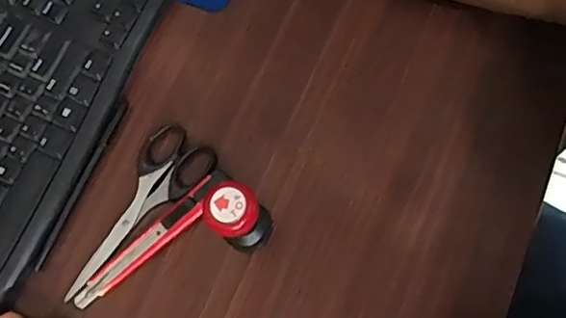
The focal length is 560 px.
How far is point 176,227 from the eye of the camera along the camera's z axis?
42.1 cm

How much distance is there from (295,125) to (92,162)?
167mm

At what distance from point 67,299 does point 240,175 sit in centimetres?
16.0

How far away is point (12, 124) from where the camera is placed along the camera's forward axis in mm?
446

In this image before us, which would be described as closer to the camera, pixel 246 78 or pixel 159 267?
pixel 159 267

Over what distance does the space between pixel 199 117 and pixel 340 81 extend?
121 mm

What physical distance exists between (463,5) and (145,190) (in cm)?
29.7

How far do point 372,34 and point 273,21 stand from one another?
85 millimetres

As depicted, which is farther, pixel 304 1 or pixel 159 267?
pixel 304 1

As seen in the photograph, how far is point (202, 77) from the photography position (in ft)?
1.544

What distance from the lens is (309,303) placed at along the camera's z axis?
1.327 feet

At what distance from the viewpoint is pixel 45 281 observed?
425 mm

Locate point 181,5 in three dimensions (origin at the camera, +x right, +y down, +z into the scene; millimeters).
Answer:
(-88, -134, 485)

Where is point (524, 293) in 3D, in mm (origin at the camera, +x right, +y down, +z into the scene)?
(227, 126, 525)

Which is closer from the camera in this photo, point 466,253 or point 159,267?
point 159,267

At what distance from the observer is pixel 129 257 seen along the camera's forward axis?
41.9cm

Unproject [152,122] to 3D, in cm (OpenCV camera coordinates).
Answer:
(-10.7, -3.0, 46.0)

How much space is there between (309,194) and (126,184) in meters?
0.152

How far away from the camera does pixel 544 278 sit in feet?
1.733

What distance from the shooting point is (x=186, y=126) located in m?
0.457

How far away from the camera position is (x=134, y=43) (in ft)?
1.532
